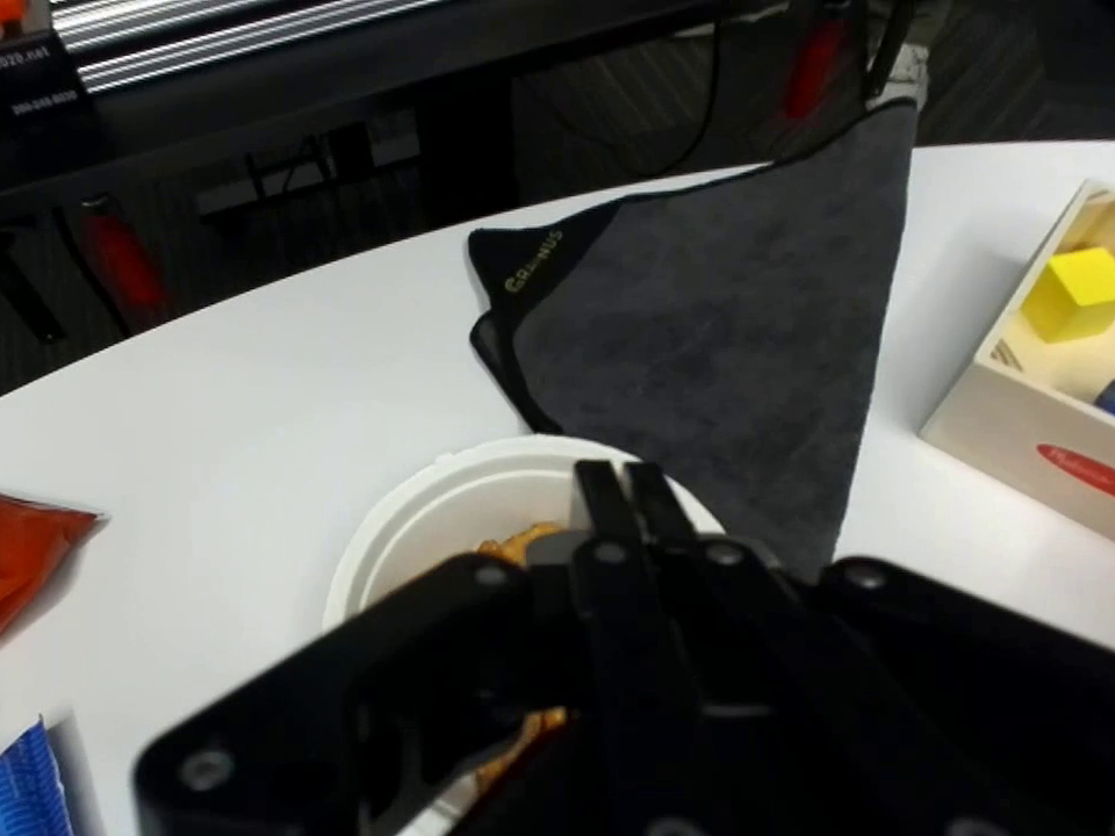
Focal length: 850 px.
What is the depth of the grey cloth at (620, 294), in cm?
42.5
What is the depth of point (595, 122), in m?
1.64
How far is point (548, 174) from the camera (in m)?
1.56
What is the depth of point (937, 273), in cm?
44.9
